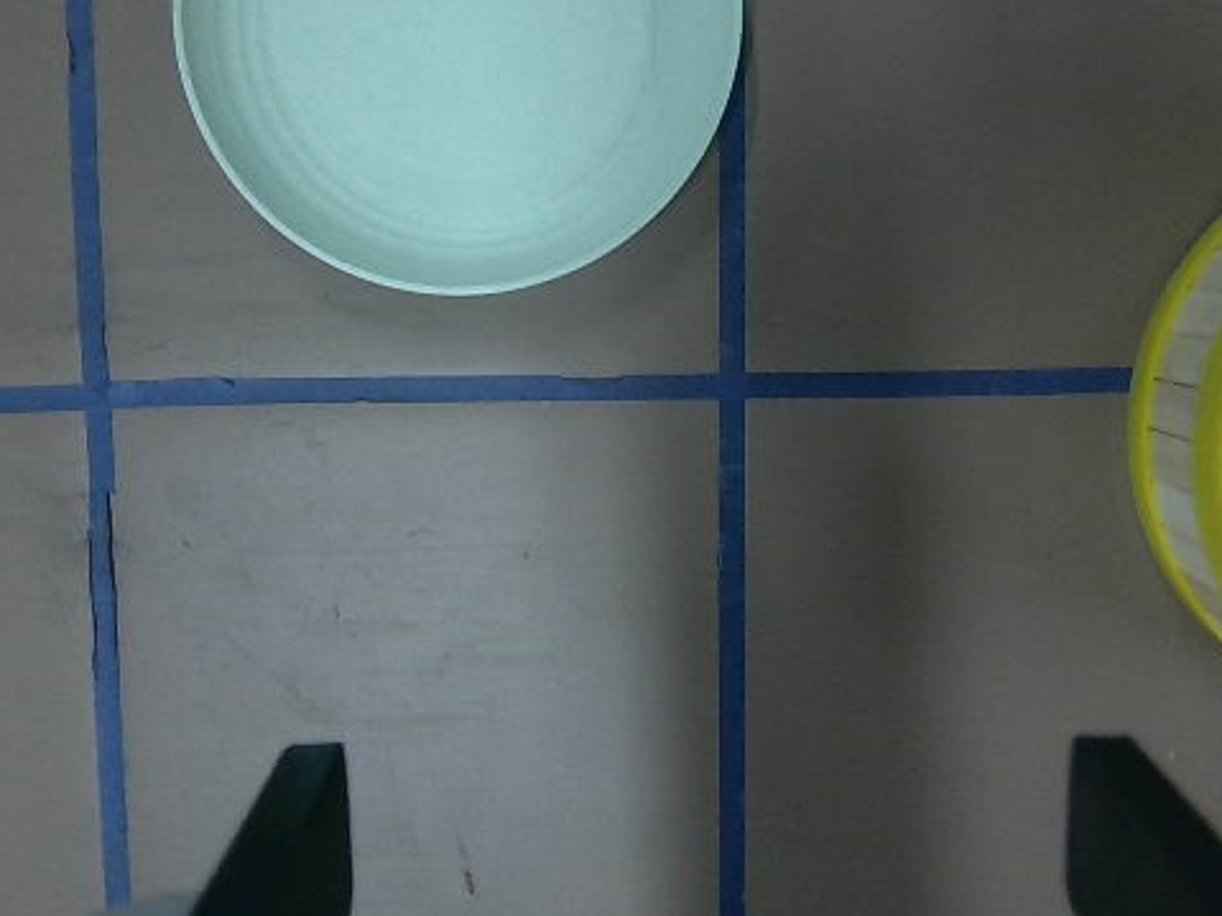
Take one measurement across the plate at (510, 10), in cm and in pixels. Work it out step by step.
True size ~ 20.1 cm
Edges: (174, 10), (741, 10)
Size in pixels = 741 - 174 = 567 px
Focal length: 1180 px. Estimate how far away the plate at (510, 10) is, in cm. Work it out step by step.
Distance from the camera = focal length * true size / size in pixels = 1180 * 20.1 / 567 = 41.8 cm
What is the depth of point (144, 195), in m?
0.45
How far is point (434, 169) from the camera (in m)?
0.44
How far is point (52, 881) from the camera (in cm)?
46.6
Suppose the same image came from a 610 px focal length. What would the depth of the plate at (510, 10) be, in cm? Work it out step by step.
Distance from the camera = focal length * true size / size in pixels = 610 * 20.1 / 567 = 21.6 cm
